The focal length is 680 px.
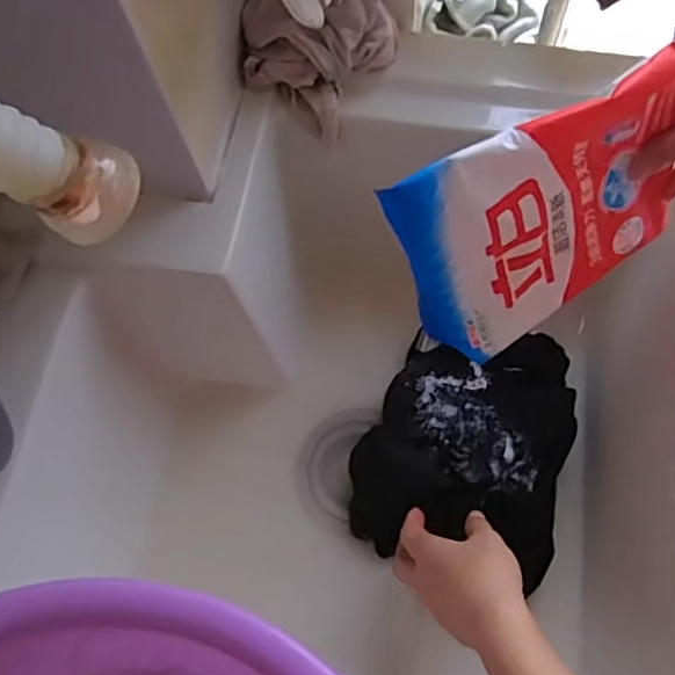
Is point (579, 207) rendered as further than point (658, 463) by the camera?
No

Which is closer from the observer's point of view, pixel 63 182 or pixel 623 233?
pixel 63 182

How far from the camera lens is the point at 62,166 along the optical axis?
258 millimetres

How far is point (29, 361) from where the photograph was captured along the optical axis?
558 millimetres

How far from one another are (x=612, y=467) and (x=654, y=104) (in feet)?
1.08

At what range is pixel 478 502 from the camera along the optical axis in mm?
571

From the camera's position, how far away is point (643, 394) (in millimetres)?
572

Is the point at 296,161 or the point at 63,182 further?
the point at 296,161

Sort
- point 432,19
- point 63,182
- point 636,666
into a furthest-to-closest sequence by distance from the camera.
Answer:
point 432,19 > point 636,666 > point 63,182

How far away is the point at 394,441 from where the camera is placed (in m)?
0.58

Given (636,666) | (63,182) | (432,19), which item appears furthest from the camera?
(432,19)

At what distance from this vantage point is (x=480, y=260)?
1.317ft

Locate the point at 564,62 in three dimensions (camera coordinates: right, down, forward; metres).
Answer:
(0.191, -0.231, 0.536)

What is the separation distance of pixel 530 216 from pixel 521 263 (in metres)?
0.04

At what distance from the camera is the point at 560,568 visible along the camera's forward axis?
565mm

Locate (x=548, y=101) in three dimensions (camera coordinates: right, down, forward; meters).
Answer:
(0.172, -0.191, 0.521)

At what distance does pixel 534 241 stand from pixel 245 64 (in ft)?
0.90

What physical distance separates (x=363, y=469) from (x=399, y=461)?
1.28 inches

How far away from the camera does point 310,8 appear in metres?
0.39

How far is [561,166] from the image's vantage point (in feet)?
1.24

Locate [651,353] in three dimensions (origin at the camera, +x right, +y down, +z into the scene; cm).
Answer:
(27.4, 1.3, 56.6)

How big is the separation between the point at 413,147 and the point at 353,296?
0.487 feet
